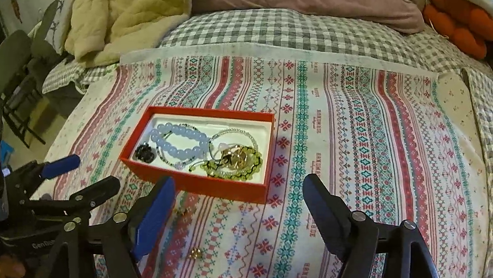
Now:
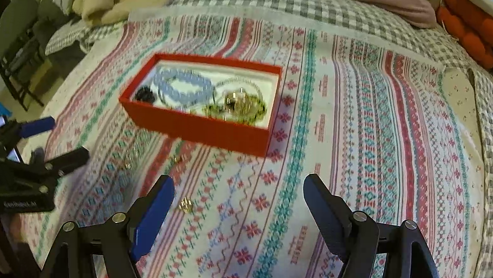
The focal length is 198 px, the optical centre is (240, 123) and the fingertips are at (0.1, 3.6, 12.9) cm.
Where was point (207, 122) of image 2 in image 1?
[206, 180]
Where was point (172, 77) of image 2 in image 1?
[168, 132]
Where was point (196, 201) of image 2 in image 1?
[204, 250]
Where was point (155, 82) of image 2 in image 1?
[153, 138]
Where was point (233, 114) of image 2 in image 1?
[231, 168]
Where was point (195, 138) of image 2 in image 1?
[197, 191]
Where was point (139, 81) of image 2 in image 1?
[137, 138]
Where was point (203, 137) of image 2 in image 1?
[205, 191]
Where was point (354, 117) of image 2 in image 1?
[349, 151]
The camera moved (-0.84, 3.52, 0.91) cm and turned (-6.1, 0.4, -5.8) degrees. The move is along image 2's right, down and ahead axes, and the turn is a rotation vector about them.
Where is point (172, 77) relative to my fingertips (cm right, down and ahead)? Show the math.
In image 1: (168, 132)
Lens distortion: too large to triangulate
Estimated depth ~ 24.6 cm
Right of the camera ~ -9.0 cm
Down from the camera ~ -6.1 cm
Offset = (right, down, depth) - fingertips = (-9.0, -6.1, 24.6) - (0.1, 3.6, 12.9) = (-9.1, -9.7, 11.7) cm
If I closed now, would that point be between the fingertips? no
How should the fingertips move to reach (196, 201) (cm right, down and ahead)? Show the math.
In image 1: (204, 250)
Lens distortion: too large to triangulate
Estimated depth ~ 19.2 cm
Right of the camera ~ -4.6 cm
Down from the camera ~ 8.2 cm
Offset = (right, down, depth) - fingertips = (-4.6, 8.2, 19.2) - (0.1, 3.6, 12.9) = (-4.7, 4.6, 6.3) cm
If I closed now, would that point be between the fingertips? no
